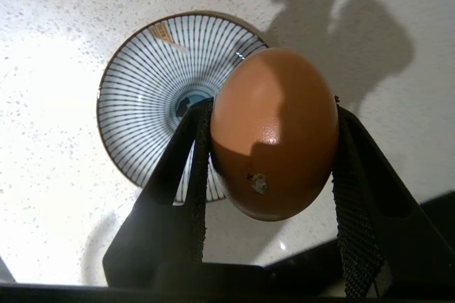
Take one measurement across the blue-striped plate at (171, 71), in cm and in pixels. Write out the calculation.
True size ≈ 15.6 cm
Edge pixels: (105, 146), (220, 16)
Apparent size = √((220 - 105)² + (146 - 16)²) = 174 px
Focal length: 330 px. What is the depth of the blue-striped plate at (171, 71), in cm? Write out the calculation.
Depth = focal length × true size / apparent size = 330 × 15.6 / 174 = 29.6 cm
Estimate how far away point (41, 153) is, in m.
0.30
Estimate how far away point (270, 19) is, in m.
0.30
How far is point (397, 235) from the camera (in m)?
0.08
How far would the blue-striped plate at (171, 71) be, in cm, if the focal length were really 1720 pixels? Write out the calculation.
Depth = focal length × true size / apparent size = 1720 × 15.6 / 174 = 154.2 cm
